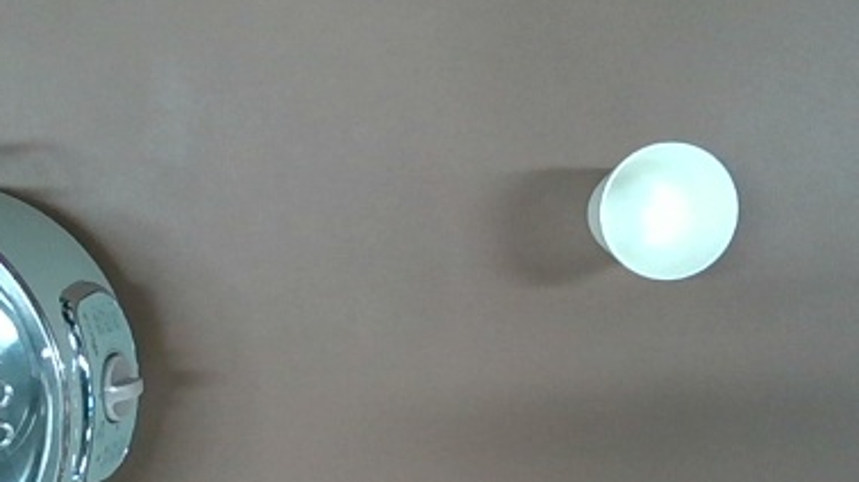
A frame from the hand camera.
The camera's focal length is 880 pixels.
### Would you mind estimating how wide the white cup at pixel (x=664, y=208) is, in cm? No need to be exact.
8 cm

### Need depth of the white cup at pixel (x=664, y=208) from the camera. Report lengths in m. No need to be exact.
0.50 m

